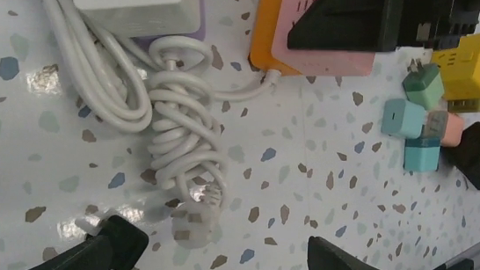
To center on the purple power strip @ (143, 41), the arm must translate left.
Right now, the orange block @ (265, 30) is 0.217 m from the gripper tips.
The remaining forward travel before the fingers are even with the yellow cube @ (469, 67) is 0.297 m.
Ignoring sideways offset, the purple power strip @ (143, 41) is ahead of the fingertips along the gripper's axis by 0.160 m.
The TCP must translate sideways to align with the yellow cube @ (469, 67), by 0.306 m to the right.
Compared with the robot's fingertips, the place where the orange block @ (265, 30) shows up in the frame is higher.
